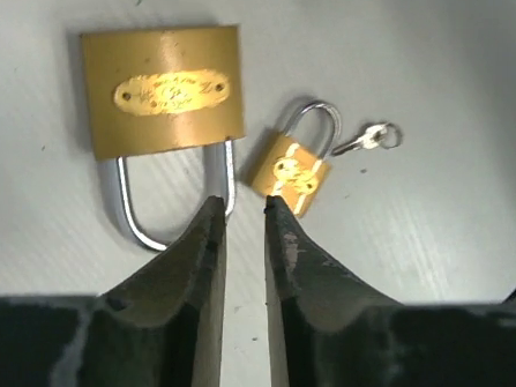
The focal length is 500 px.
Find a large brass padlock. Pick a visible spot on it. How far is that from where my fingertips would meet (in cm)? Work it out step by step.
Where the fingertips would meet: at (244, 204), depth ≈ 14.9 cm
Large brass padlock: at (159, 73), depth ≈ 20.0 cm
Forward = object depth − fingertip depth = 20.0 − 14.9 = 5.1 cm
Right of the fingertips ≈ -3.5 cm
Down from the fingertips ≈ -4.6 cm
Distance = √(forward² + right² + down²) = √(5.1² + (-3.5)² + (-4.6)²) = 7.7 cm
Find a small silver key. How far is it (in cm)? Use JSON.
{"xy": [381, 134], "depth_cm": 28.1}
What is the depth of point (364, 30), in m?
0.27
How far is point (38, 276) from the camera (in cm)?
20.7
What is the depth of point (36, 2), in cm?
19.0
